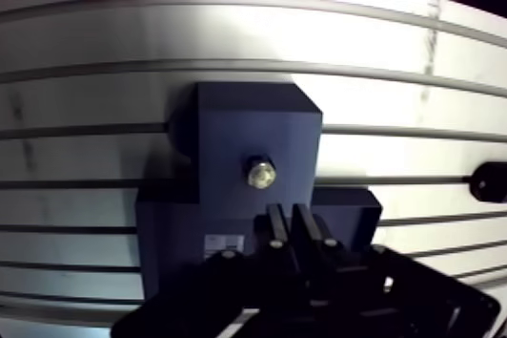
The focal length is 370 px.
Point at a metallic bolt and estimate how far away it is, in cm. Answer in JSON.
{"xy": [261, 172], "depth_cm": 21.9}
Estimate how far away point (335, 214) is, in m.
0.32
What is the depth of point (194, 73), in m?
0.26
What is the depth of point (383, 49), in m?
0.26
